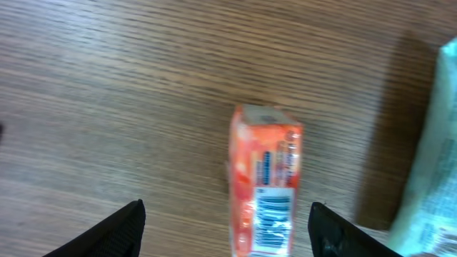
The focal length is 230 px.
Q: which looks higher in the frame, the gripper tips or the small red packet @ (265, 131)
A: the small red packet @ (265, 131)
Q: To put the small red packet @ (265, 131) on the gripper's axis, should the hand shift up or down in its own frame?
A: up
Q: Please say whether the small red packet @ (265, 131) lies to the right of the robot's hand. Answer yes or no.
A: yes
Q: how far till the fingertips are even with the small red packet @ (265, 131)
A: 0.6cm
